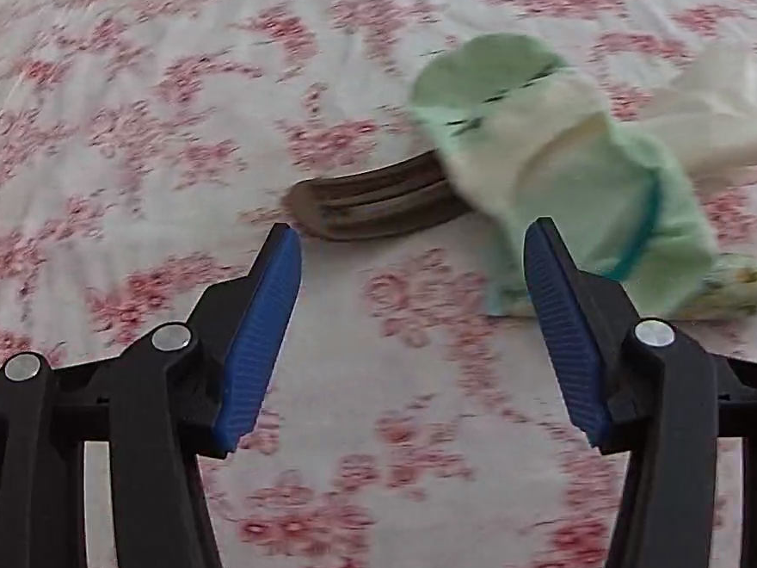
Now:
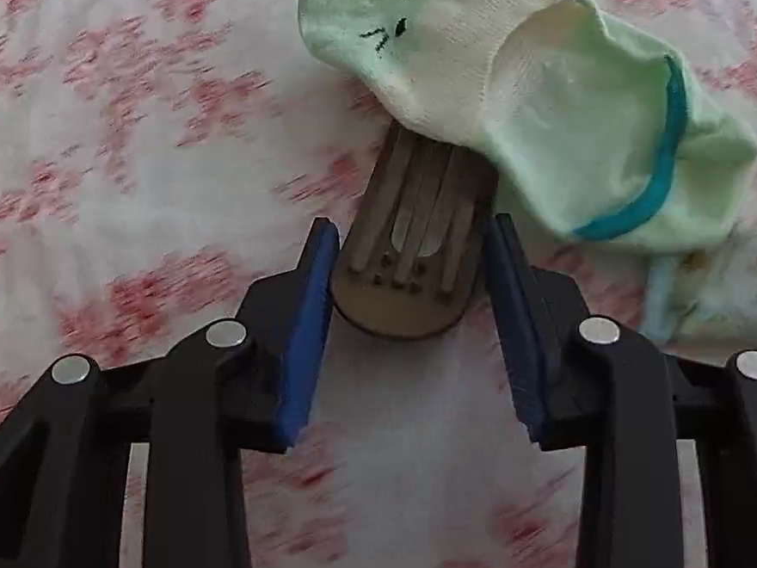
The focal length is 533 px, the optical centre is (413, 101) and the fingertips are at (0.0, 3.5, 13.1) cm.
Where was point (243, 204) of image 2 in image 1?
[219, 225]
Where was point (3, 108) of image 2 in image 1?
[40, 163]
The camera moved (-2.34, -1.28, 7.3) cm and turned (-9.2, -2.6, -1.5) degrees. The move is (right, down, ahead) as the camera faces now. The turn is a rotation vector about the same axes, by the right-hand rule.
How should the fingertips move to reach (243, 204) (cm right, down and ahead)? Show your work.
In image 1: (219, 225)
Lens distortion: too large to triangulate
Depth ≈ 13.7 cm
Right of the camera ≈ -4.6 cm
Down from the camera ≈ 2.8 cm
From the fingertips = (right, down, depth) - fingertips = (-4.6, 2.8, 13.7) - (0.0, 3.5, 13.1) = (-4.6, -0.7, 0.6) cm
If I closed now, would that point be between the fingertips? maybe
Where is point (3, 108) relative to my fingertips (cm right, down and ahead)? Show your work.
In image 1: (40, 163)
Lens distortion: noticeable, but triangulation still works here
Corrected for the turn = (40, 163) rotated by (9.2, 2.6, 1.5) degrees = (76, 67)
Parallax in x = 76 - 3 = 73 px
Pixels from centre = 76 - 413 = -337 px
Depth = (focal length · move right - pixels from centre · move ahead) / parallax = (533 · (-2.34) - (-337) · 7.3) / 73 = (-1247.22 - (-2460.1)) / 73 = 1212.88 / 73 = 16.6 cm
Right of the camera ≈ -16.4 cm
Down from the camera ≈ 0.3 cm
From the fingertips = (right, down, depth) - fingertips = (-16.4, 0.3, 16.6) - (0.0, 3.5, 13.1) = (-16.4, -3.2, 3.5) cm
If I closed now, would that point be between the fingertips? no
